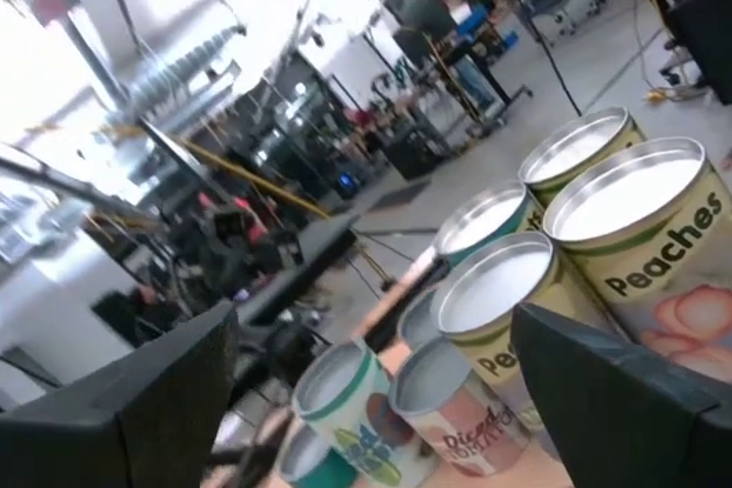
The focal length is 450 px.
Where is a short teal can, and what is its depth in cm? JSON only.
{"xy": [501, 212], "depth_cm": 27.3}
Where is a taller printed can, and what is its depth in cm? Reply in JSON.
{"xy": [644, 219], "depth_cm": 17.1}
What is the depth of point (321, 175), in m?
5.430
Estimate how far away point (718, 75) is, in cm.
207.7
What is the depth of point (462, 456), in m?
0.250
